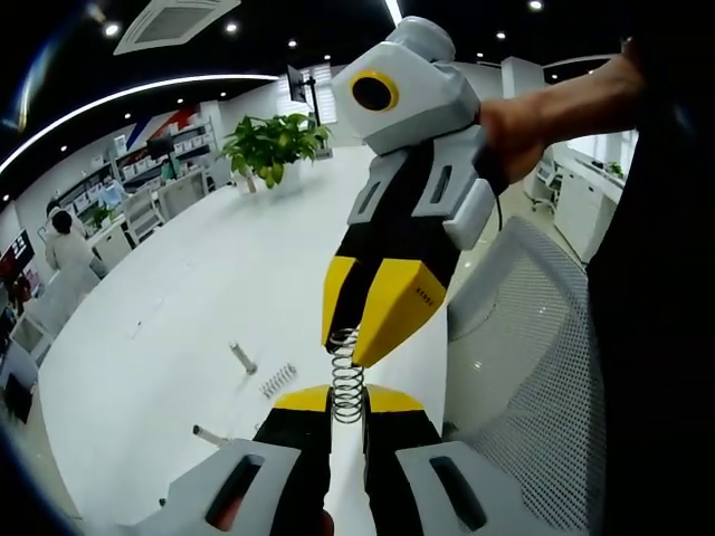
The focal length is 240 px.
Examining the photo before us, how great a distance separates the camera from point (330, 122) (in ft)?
15.526

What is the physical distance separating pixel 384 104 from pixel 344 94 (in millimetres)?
25

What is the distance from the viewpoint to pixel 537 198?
242.0 centimetres

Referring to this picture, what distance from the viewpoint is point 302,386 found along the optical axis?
256mm

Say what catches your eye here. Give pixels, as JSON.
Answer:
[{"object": "small coiled steel spring", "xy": [349, 374]}]

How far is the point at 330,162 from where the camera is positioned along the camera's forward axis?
1247 millimetres

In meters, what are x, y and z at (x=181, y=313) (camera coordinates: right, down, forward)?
(-0.337, 0.069, 0.375)

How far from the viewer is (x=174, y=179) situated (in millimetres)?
2856

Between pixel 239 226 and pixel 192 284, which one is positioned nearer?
pixel 192 284

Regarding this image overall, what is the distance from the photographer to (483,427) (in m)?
0.192

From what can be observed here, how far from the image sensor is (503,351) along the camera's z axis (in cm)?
22.0

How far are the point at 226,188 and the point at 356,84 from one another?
1.384 metres

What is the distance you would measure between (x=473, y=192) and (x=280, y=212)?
2.240ft

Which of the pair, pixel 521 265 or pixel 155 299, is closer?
pixel 521 265

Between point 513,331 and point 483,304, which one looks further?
point 483,304

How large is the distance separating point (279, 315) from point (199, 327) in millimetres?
156

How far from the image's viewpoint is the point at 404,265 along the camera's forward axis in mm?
89

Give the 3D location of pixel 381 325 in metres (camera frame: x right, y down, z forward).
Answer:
(0.011, 0.018, 0.087)
